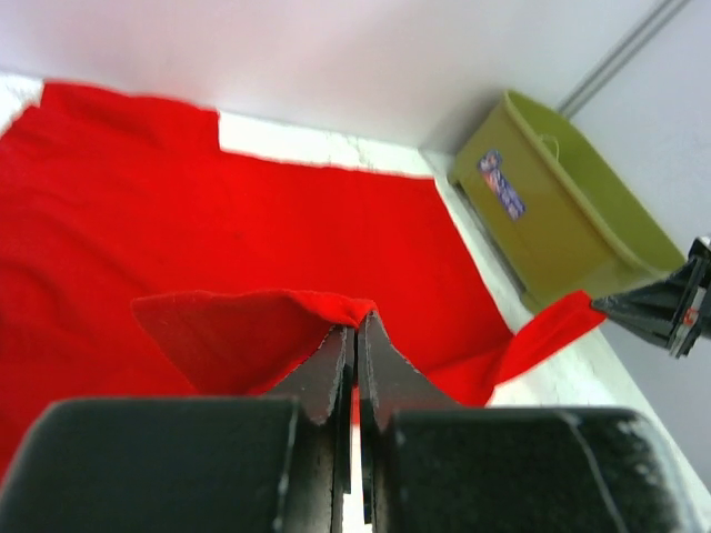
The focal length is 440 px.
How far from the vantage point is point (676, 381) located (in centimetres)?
71.4

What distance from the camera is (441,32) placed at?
60.1cm

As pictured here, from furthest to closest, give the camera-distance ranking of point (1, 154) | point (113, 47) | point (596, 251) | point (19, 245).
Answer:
point (596, 251)
point (113, 47)
point (1, 154)
point (19, 245)

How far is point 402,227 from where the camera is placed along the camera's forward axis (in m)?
0.631

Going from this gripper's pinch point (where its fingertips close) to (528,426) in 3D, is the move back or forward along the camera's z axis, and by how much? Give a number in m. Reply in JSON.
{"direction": "back", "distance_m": 0.117}

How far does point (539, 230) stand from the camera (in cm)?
63.6

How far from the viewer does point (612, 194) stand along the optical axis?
2.605 ft

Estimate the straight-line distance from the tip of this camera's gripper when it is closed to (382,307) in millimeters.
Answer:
369

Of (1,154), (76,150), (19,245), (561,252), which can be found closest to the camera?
(19,245)

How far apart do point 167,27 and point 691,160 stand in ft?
2.604

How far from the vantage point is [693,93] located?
0.698 m

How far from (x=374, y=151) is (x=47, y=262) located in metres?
0.499

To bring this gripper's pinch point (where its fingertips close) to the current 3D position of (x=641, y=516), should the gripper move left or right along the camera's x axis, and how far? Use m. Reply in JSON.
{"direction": "right", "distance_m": 0.020}

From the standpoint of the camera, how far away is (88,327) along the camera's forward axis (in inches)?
13.32

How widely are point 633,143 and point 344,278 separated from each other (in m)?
0.616

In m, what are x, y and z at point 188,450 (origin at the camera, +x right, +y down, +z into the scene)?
(-0.013, 0.013, 0.031)

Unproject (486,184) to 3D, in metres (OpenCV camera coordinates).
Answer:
(0.203, -0.136, 0.709)

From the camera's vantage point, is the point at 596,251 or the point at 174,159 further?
the point at 596,251

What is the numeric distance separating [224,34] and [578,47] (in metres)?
0.581

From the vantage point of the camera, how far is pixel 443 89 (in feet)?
2.291

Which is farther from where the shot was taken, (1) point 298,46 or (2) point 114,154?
(1) point 298,46

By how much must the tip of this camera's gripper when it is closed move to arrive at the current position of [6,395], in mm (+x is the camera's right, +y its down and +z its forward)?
(-238, 67, 141)

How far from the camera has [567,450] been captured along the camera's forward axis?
0.031 meters

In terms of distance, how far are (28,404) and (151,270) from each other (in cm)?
14.0

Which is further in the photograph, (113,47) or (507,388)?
(507,388)

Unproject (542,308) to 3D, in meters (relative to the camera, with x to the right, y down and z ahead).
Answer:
(0.270, 0.059, 0.647)

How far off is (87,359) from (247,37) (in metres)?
0.394
